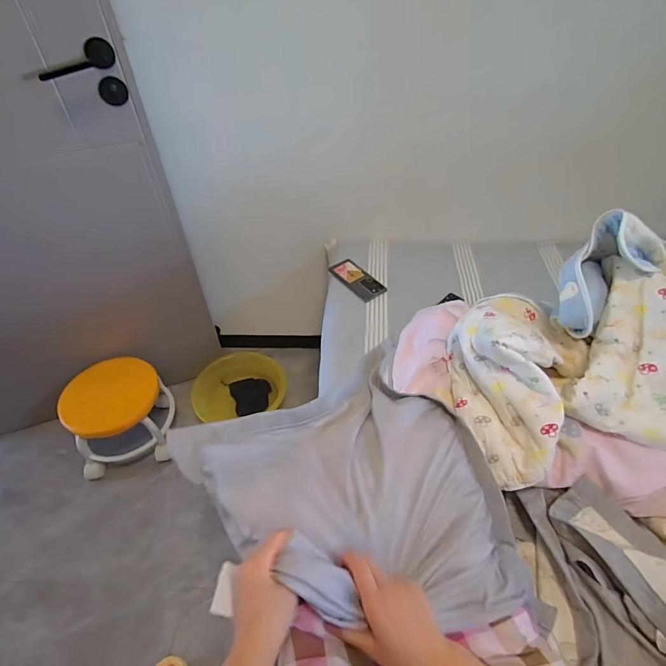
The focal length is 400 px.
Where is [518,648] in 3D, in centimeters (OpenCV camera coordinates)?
(20.7, 35.2, 44.7)

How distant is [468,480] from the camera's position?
0.56m

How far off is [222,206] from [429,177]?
69.5 cm

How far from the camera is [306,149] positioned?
133.2 centimetres

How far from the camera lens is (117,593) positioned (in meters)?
1.00

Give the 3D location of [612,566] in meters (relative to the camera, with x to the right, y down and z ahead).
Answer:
(0.368, 0.308, 0.529)

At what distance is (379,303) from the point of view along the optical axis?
987mm

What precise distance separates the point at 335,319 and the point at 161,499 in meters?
0.71

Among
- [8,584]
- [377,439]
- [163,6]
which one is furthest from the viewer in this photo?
[163,6]

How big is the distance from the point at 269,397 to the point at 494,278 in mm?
800

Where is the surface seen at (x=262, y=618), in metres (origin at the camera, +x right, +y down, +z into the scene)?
(-0.068, 0.277, 0.388)

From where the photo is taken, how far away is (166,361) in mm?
1378

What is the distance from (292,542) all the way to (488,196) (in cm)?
109.1

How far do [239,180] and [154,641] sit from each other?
130.6cm

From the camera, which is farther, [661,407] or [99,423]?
[99,423]

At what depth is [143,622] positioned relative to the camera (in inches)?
36.06

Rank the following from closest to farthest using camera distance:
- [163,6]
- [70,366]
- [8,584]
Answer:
[8,584] → [163,6] → [70,366]

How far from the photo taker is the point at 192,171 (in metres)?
1.32

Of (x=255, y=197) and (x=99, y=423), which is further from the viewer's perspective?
(x=255, y=197)

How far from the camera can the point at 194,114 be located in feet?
4.11

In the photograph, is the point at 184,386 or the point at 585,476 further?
the point at 184,386

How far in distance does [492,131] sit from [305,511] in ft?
3.70

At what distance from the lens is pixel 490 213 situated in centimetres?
117.2
